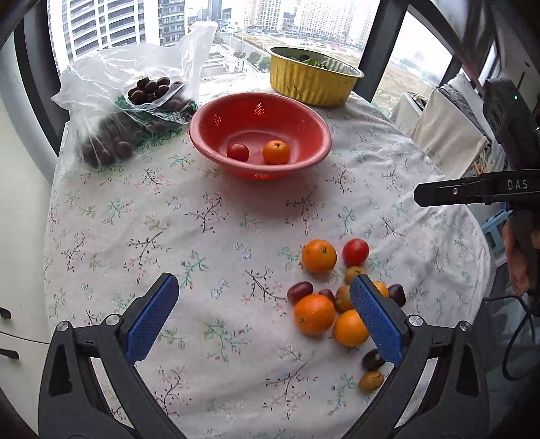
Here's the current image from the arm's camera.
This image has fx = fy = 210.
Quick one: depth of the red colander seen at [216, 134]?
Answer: about 29.9 cm
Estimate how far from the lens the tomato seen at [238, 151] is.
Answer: about 27.4 cm
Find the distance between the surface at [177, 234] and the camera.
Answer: about 22.7 cm
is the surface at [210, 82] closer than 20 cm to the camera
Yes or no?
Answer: no
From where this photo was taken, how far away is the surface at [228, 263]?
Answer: about 21.7 cm
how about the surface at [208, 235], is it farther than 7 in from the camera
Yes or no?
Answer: yes
